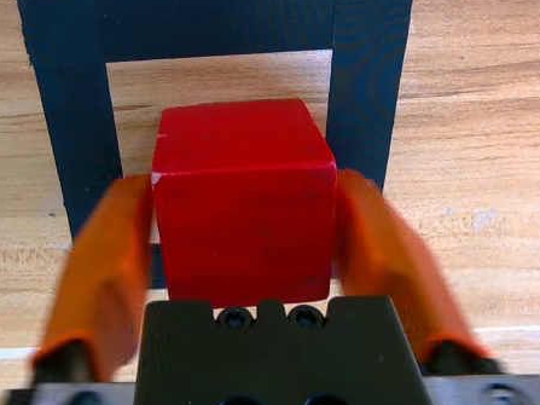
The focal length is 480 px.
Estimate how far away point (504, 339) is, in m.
0.184
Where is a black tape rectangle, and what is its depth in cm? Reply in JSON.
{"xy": [215, 15], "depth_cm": 12.5}
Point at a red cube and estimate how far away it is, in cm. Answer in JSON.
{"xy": [241, 208], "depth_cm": 10.8}
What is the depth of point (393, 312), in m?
0.078
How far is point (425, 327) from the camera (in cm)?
8.6
